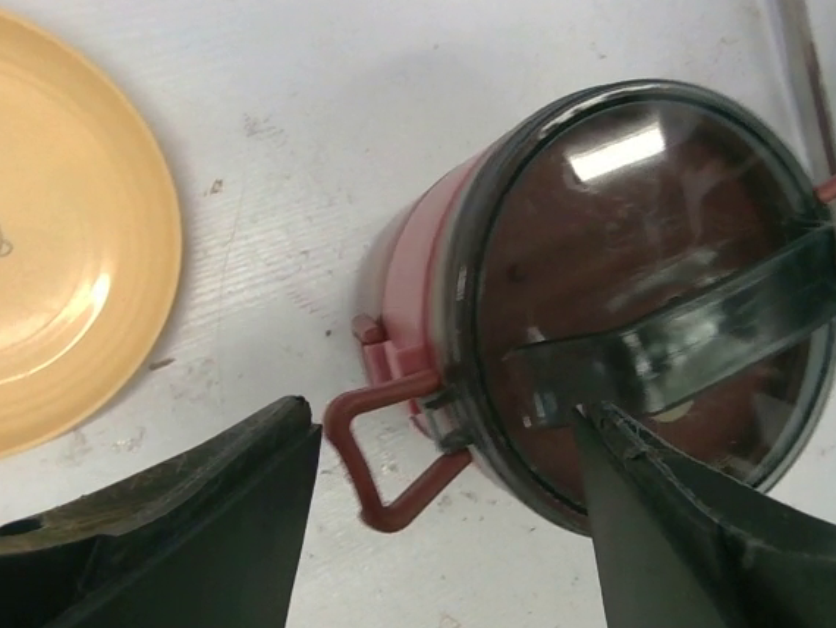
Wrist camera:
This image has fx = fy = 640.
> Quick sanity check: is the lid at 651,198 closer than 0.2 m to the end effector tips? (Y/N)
Y
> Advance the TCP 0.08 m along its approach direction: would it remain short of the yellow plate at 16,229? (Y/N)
Y
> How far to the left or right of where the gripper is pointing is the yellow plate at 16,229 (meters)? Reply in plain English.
Close to 0.205 m left.
